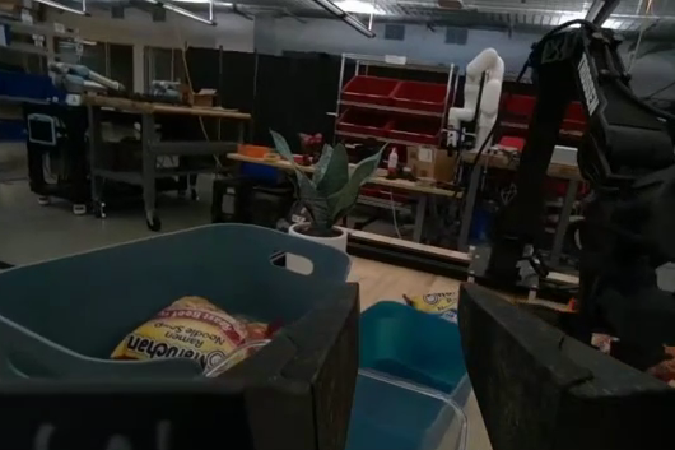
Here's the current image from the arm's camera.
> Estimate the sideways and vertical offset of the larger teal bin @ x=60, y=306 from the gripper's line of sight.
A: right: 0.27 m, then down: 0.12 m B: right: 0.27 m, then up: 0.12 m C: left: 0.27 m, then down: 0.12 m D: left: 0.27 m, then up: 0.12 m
C
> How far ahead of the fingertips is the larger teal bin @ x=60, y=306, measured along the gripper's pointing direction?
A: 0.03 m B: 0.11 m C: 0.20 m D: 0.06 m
C
